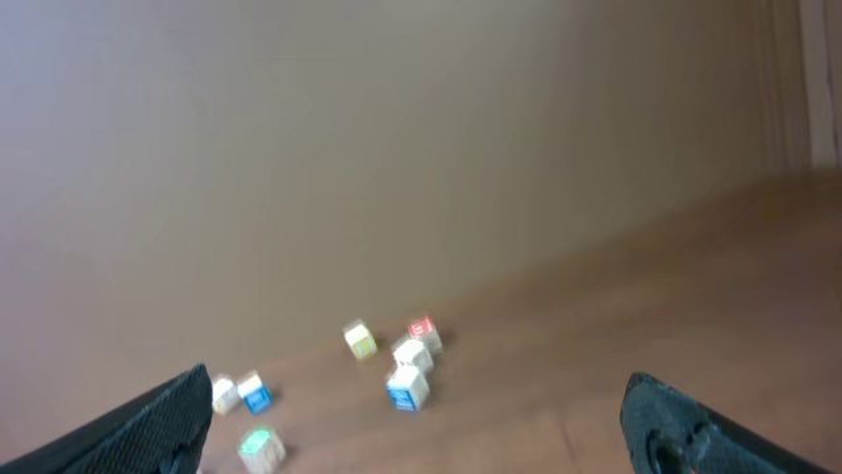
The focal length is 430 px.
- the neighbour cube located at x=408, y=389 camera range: 44cm
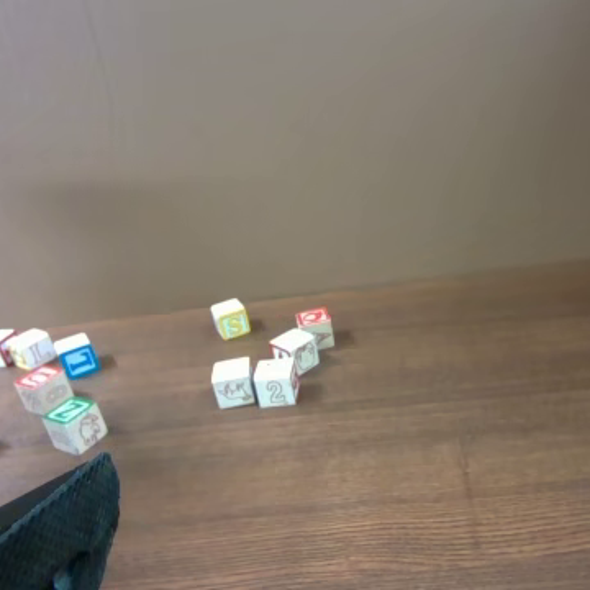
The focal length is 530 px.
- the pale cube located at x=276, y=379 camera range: 43cm
